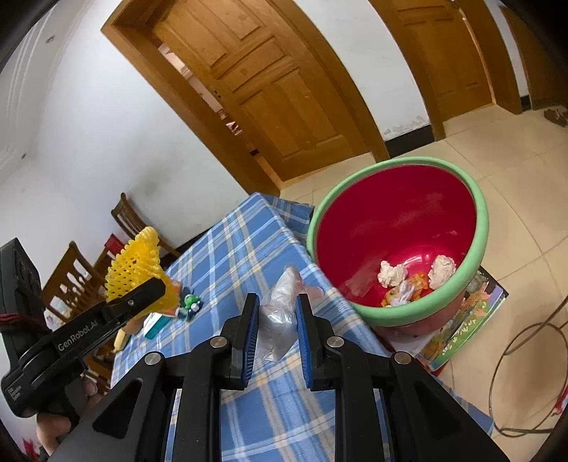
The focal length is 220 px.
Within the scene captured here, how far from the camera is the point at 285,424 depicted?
136 mm

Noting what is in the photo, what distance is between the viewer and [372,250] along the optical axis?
1.334 ft

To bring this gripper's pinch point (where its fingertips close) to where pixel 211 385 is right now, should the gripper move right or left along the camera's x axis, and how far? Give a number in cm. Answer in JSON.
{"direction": "left", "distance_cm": 2.2}

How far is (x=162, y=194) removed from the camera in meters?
1.59

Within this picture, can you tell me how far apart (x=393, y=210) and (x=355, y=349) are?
34.3cm

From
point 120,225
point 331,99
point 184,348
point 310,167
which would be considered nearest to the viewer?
point 184,348

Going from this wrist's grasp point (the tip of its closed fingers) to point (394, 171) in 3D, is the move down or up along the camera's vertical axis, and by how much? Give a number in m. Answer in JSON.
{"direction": "up", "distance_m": 0.149}

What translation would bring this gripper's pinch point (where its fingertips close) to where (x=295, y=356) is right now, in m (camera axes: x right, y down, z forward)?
(0.014, 0.066, 0.051)

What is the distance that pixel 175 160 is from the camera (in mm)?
1371

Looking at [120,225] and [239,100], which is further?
[120,225]

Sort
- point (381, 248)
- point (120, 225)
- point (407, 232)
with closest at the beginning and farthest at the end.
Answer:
1. point (407, 232)
2. point (381, 248)
3. point (120, 225)

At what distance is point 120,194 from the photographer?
1603 millimetres

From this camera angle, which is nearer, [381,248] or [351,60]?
[381,248]

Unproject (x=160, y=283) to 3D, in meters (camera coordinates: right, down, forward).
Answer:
(-0.101, 0.034, 0.165)

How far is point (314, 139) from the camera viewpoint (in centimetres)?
144.4

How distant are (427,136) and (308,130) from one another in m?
0.82

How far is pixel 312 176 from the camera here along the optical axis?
1.61 m

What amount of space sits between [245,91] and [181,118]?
0.49 m

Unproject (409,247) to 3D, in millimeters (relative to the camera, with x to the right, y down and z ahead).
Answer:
(272, 8, 404)

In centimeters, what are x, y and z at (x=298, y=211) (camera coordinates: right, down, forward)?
(4.9, -8.1, 56.1)

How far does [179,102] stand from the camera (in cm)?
105.4

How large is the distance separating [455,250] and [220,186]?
1.48m

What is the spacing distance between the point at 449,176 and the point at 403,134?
113.3 cm

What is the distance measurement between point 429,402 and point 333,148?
63.56 inches

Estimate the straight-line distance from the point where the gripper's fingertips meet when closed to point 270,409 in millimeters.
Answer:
113

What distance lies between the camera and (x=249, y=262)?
325mm

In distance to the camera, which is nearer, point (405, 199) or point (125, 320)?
point (125, 320)
